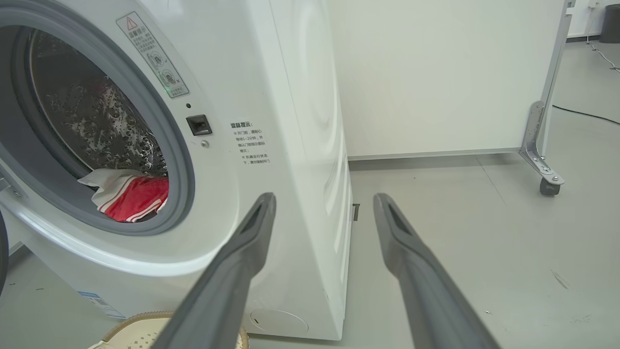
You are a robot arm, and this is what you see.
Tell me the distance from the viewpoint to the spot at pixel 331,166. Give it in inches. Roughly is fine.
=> 19 inches.
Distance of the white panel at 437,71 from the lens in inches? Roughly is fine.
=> 30 inches.
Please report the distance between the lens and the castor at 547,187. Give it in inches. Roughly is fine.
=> 28 inches.
